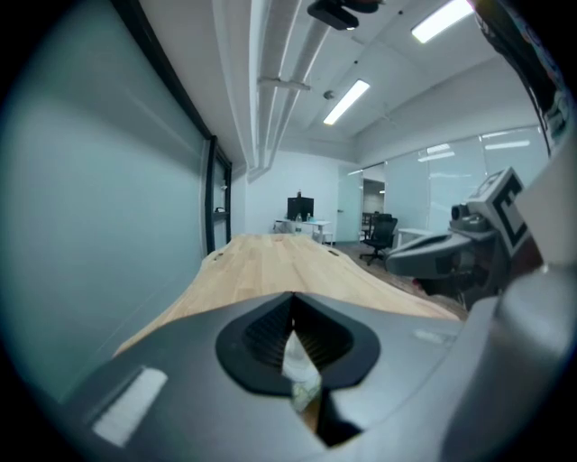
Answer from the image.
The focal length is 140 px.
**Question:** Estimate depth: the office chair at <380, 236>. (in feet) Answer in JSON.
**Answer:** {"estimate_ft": 8.7}

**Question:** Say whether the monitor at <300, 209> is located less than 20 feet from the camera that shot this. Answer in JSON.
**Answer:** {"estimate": true}

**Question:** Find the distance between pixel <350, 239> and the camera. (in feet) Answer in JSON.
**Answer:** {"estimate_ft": 13.1}

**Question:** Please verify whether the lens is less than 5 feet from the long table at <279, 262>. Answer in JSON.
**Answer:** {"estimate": true}

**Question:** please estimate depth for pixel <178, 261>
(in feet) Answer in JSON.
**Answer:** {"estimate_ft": 2.8}

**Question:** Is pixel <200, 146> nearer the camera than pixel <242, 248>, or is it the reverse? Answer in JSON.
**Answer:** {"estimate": "pixel <242, 248>"}

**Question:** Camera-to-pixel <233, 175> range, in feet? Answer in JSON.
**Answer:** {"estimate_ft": 6.9}

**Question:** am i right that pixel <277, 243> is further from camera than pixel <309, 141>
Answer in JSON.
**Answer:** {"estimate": false}

